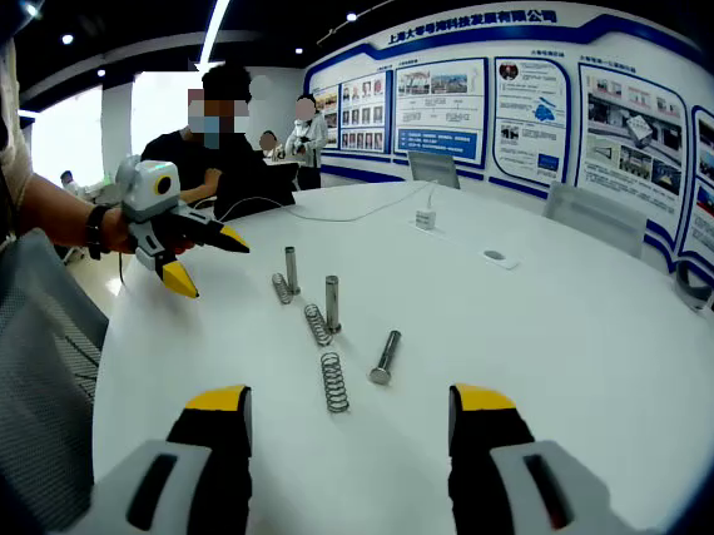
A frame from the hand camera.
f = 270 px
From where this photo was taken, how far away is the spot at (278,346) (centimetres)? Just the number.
23.3
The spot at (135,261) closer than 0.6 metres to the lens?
Yes
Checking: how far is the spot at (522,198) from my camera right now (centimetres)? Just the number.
180.6
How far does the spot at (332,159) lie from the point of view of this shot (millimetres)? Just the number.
3904
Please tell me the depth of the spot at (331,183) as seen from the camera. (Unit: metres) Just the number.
4.085
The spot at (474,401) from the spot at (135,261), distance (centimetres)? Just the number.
55.4
